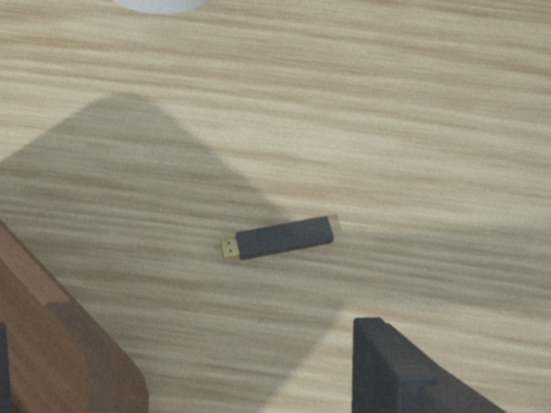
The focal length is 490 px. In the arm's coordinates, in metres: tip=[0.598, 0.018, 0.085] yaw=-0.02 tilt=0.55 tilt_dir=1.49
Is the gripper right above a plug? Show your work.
Plug: at (278, 238)
Spot straight below the gripper: (191, 392)
Offset right in the image ≈ 0.036 m
Offset up in the image ≈ 0.060 m
Image right, in the arm's axes = (cos(yaw), sin(yaw)) = (cos(-0.02), sin(-0.02)) = (1.000, -0.020)
Image up, in the arm's axes = (-sin(yaw), cos(yaw)) = (0.020, 1.000)
Move = offset right × image right + offset up × image up = 0.036 × (1.000, -0.020) + 0.060 × (0.020, 1.000) = (0.037, 0.059) m
Target = tip + move = (0.598, 0.018) + (0.037, 0.059) = (0.635, 0.077) m
Distance to move = √(0.037² + 0.059²) = 0.070 m
Lined up (within 0.02 m)? 0.070 ≥ 0.02, so no
